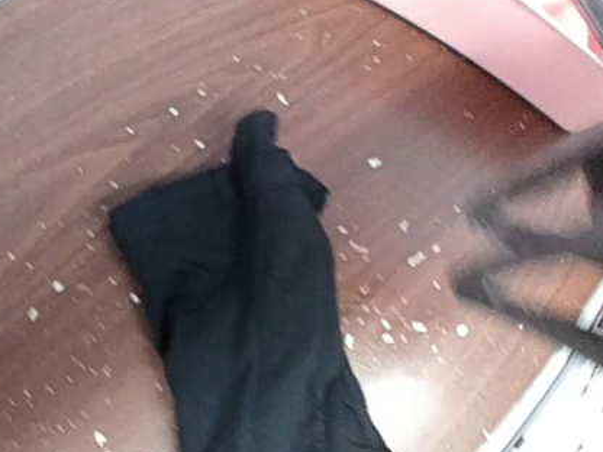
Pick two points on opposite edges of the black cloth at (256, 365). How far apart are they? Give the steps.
Physical size ≈ 8.4 cm
Endpoints: (173, 390), (341, 341)
Apparent size = √((341 - 173)² + (390 - 341)²) = 175 px
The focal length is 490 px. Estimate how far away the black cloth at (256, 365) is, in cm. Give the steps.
Depth = focal length × physical size / apparent size = 490 × 8.4 / 175 = 23.5 cm
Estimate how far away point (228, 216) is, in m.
0.24
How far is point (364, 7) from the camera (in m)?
0.31
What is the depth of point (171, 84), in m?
0.27
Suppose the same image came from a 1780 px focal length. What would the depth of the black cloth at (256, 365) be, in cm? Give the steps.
Depth = focal length × physical size / apparent size = 1780 × 8.4 / 175 = 85.4 cm
